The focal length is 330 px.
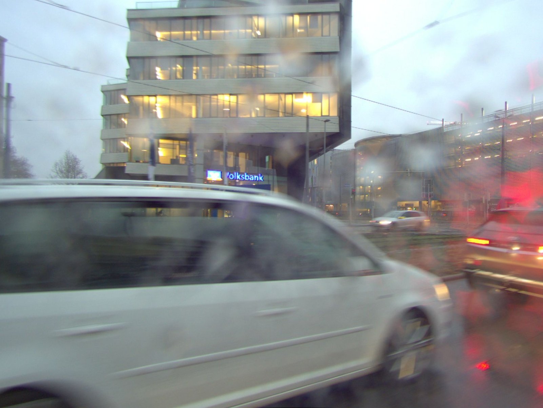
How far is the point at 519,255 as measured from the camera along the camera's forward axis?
15.8 feet

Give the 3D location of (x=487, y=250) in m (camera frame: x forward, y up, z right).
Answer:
(5.13, -0.72, 3.48)

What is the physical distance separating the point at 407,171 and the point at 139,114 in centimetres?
3833

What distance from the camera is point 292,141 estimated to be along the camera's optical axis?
37.0m

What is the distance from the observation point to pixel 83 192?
194 centimetres

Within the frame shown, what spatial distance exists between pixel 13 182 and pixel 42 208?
0.39 m

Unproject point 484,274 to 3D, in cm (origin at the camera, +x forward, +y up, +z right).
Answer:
(512, -109, 342)

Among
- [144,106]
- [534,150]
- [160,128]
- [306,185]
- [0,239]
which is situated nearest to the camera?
[0,239]

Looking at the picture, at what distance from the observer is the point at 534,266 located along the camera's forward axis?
15.4ft

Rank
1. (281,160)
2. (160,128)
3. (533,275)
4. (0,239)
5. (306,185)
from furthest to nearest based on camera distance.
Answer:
(281,160), (160,128), (306,185), (533,275), (0,239)

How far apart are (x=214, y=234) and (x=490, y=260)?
4.90 metres

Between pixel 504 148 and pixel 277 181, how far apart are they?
2364 inches

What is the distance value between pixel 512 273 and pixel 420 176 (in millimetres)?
38527

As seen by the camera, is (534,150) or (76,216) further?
(534,150)

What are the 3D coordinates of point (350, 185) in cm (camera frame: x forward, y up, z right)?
(2924, 158, 698)

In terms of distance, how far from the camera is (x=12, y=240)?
1.76m

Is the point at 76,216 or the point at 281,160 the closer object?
the point at 76,216

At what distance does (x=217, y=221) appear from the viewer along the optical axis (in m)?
2.27

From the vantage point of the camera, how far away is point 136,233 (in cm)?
206

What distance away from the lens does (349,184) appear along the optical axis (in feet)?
96.4

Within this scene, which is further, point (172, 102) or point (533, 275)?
point (533, 275)

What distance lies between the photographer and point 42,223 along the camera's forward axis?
183cm

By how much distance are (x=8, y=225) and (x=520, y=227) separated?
6081 mm
